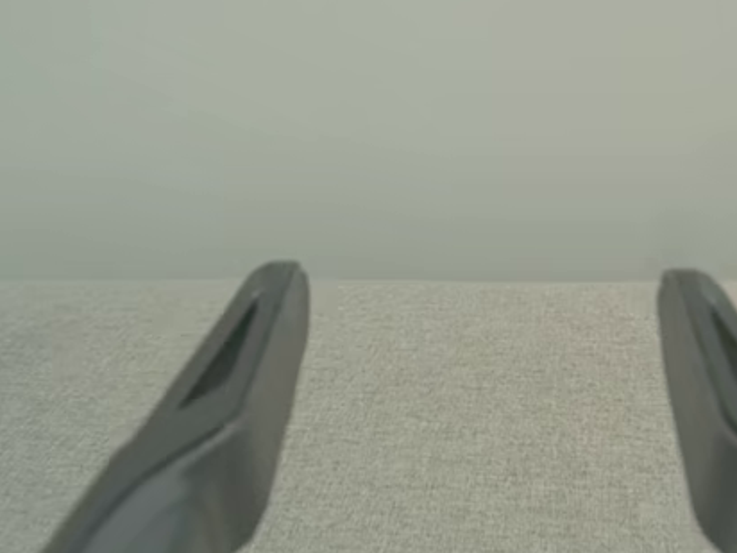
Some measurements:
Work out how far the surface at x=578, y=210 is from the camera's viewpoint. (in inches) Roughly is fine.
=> 27 inches.
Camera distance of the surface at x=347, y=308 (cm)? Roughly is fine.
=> 49 centimetres.
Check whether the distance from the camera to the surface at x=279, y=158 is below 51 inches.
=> Yes.
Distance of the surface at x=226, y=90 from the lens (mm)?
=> 734 millimetres.
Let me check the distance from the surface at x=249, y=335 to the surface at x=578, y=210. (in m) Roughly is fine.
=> 0.62 metres.
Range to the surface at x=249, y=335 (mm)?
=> 100 millimetres.
